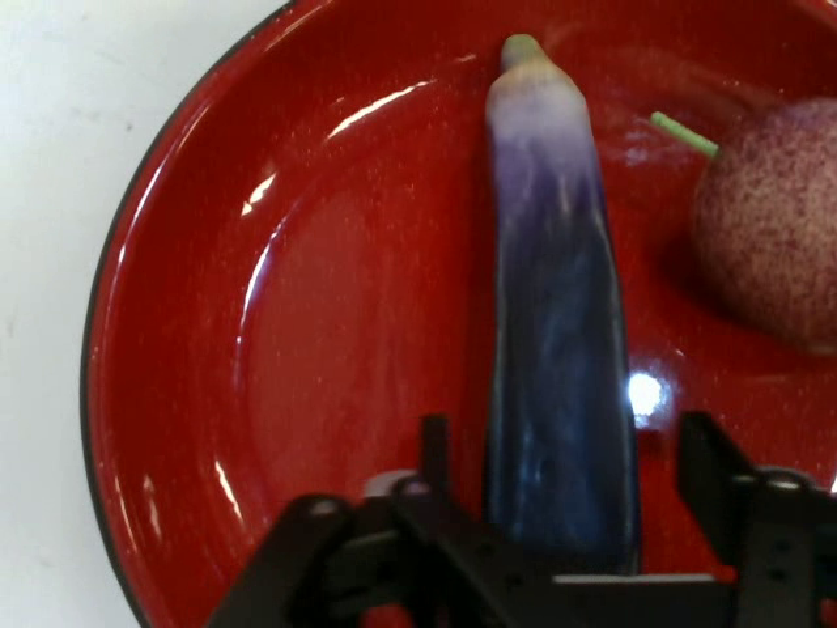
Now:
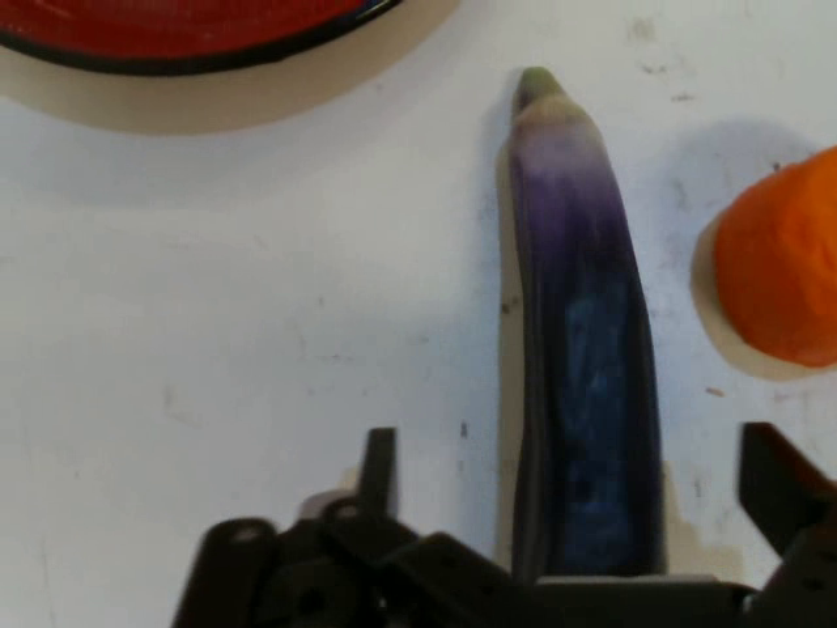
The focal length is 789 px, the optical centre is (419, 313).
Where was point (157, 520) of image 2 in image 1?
out of view
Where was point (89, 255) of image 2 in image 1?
out of view
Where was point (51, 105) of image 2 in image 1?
out of view
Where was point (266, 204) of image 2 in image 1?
out of view
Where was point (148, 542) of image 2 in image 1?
out of view
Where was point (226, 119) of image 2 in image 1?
out of view
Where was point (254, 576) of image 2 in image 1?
on the gripper
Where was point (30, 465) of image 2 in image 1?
out of view
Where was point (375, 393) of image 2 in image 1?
out of view
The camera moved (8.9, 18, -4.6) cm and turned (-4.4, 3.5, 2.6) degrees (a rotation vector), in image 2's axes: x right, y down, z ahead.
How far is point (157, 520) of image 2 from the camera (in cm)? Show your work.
In image 1: out of view, so can't triangulate
Depth by eye ≈ 25.1 cm
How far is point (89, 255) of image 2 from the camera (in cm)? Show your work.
In image 1: out of view, so can't triangulate
Depth by eye ≈ 26.4 cm
